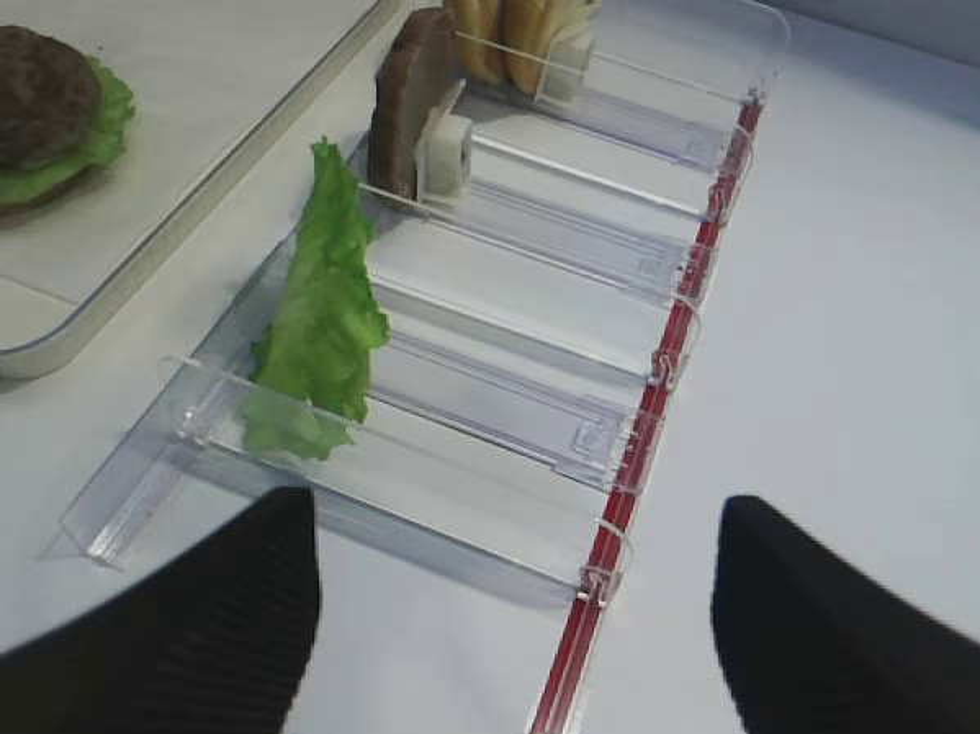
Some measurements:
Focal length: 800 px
Question: Is the patty seen at [49, 82] less than 81 cm from where the fingers end? Return a boolean.
Answer: True

